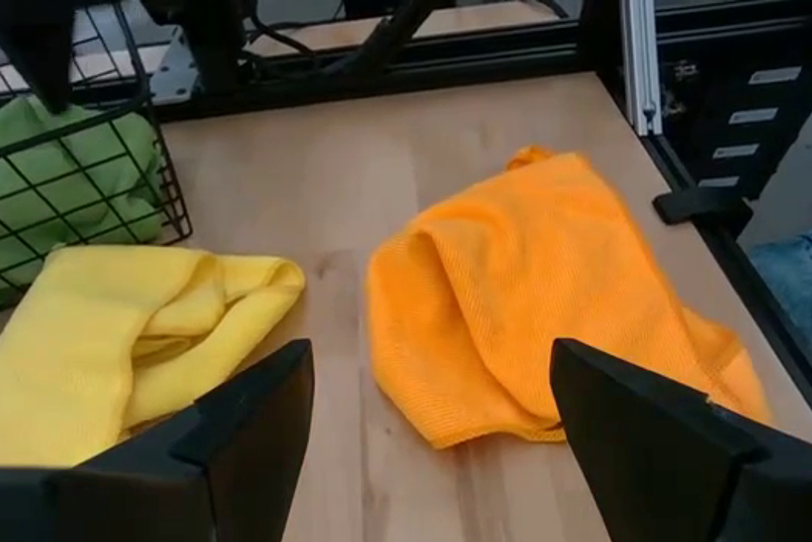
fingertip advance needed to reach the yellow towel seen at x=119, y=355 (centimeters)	15
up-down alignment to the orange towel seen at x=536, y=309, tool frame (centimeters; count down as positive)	6
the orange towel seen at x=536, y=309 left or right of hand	right
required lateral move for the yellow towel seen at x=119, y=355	left
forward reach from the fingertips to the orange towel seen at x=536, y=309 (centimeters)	17
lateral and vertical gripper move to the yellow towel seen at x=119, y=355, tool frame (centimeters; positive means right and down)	(-16, 8)
